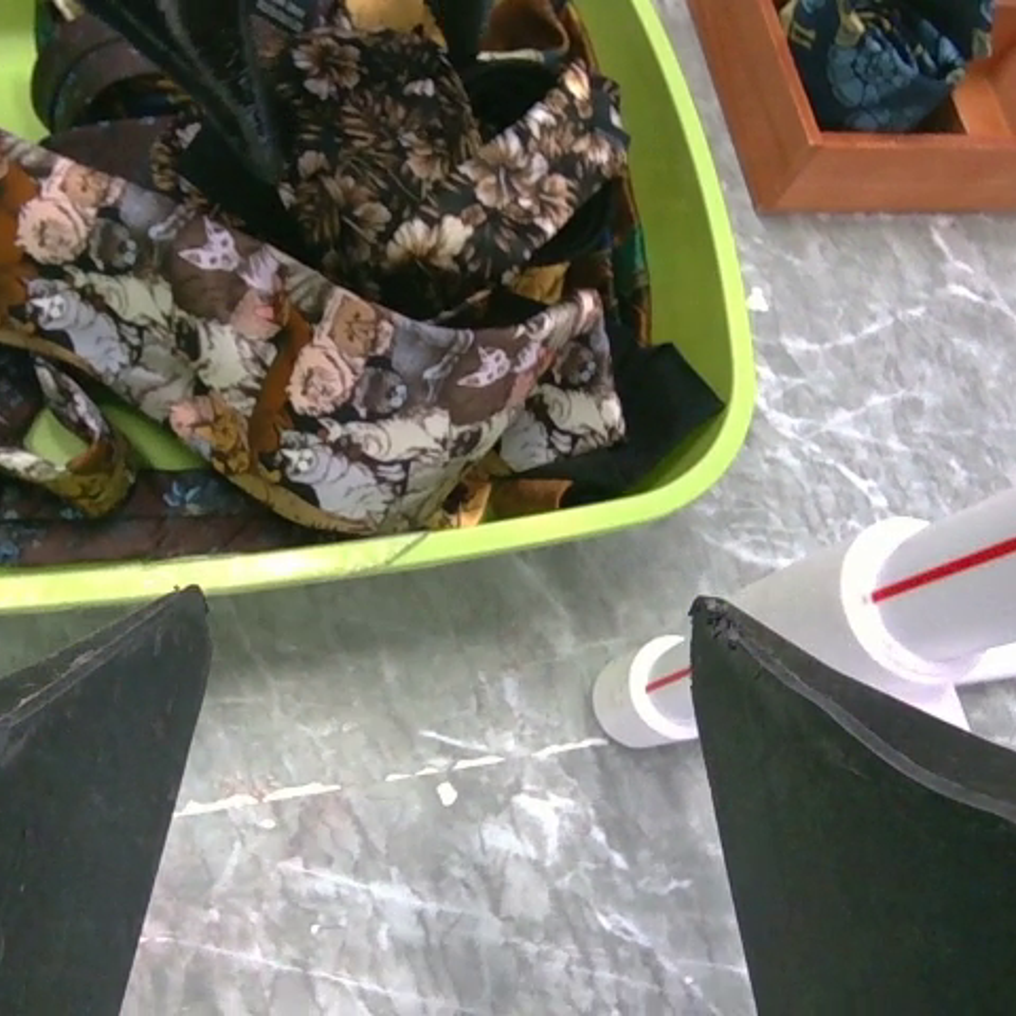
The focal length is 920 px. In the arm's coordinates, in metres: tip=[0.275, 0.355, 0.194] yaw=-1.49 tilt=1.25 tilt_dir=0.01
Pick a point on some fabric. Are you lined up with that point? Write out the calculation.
Fabric: at (881, 51)
Where the gripper would land, going straight down: (347, 745)
Offset right in the image ≈ 0.197 m
Offset up in the image ≈ 0.274 m
Image right, in the arm's axes = (cos(yaw), sin(yaw)) = (cos(-1.49), sin(-1.49)) = (0.081, -0.997)
Image up, in the arm's axes = (-sin(yaw), cos(yaw)) = (0.997, 0.081)
Move = offset right * image right + offset up * image up = 0.197 * (0.081, -0.997) + 0.274 * (0.997, 0.081) = (0.289, -0.174) m
Goal = tip + move = (0.275, 0.355) + (0.289, -0.174) = (0.564, 0.181) m
Length of the move = sqrt(0.289^2 + (-0.174)^2) = 0.337 m
Lined up (within 0.02 m)? 0.337 >= 0.02, so no
